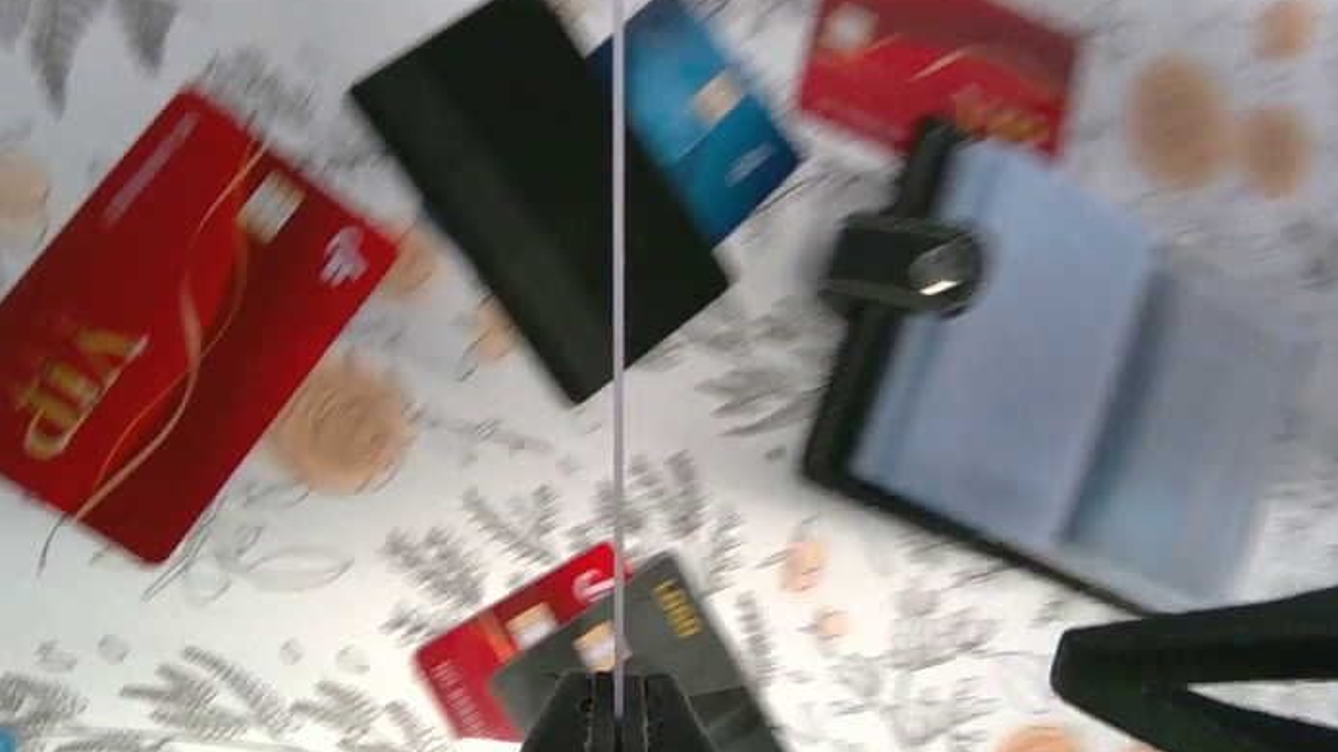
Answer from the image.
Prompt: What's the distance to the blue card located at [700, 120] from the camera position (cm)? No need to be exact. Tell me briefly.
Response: Looks like 20cm.

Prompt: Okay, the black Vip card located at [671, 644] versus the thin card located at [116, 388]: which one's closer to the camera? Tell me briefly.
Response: Should be the thin card.

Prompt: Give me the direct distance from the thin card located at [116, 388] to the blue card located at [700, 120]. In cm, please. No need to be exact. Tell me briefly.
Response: Estimated: 14cm.

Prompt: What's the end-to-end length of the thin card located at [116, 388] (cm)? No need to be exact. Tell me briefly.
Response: around 8cm

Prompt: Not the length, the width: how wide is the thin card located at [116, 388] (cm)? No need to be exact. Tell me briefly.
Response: Somewhere near 5cm.

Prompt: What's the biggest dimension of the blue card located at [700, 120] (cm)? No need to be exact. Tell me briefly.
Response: Estimated 5cm.

